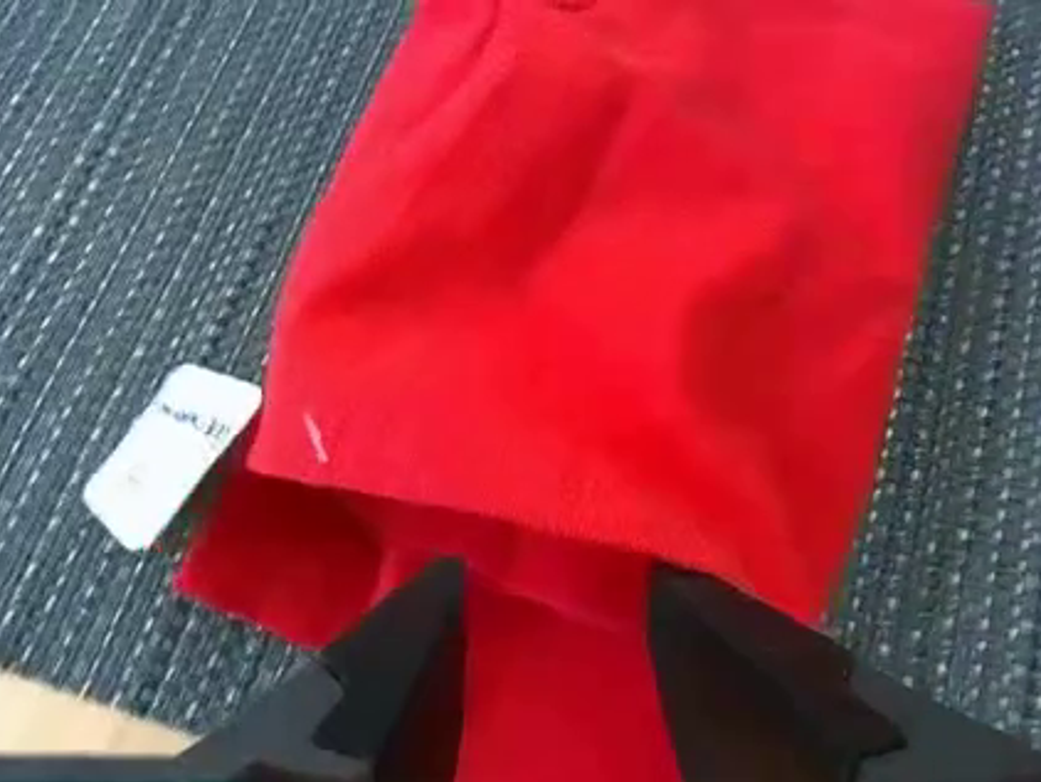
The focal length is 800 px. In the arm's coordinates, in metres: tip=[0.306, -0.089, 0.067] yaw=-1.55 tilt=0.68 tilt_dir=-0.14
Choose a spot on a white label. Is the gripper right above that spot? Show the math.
White label: at (178, 435)
Spot straight below the gripper: (507, 629)
Error right in the image: about -0.068 m
Error up in the image: about 0.040 m
Image right, in the arm's axes = (cos(yaw), sin(yaw)) = (cos(-1.55), sin(-1.55)) = (0.021, -1.000)
Image up, in the arm's axes = (-sin(yaw), cos(yaw)) = (1.000, 0.021)
Move = error right * image right + error up * image up = -0.068 * (0.021, -1.000) + 0.040 * (1.000, 0.021) = (0.039, 0.069) m
New position = tip + move = (0.306, -0.089) + (0.039, 0.069) = (0.345, -0.020) m
Length of the move = sqrt(0.039^2 + 0.069^2) = 0.079 m
Lined up (within 0.02 m)? 0.079 >= 0.02, so no
